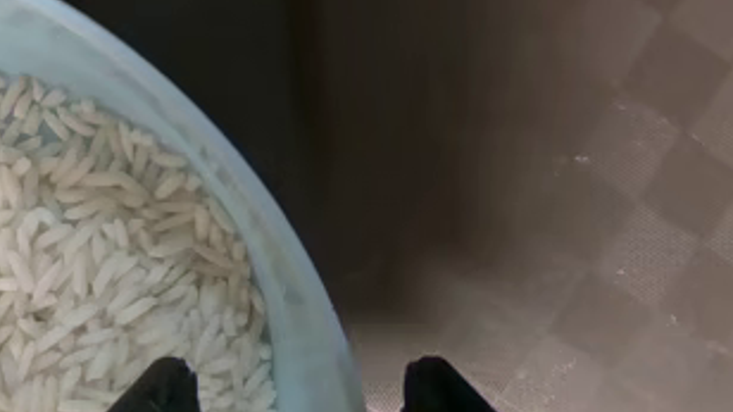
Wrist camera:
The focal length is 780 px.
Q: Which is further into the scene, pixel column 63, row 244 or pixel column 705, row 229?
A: I think pixel column 705, row 229.
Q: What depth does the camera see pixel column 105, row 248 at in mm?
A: Estimated at 105 millimetres.
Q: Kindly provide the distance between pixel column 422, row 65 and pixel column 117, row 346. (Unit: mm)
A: Approximately 60 millimetres.
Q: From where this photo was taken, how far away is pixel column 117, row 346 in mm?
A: It's about 107 millimetres away.
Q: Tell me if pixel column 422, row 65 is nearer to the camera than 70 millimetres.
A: No
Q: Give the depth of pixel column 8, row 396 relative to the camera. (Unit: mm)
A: It's roughly 107 millimetres from the lens.
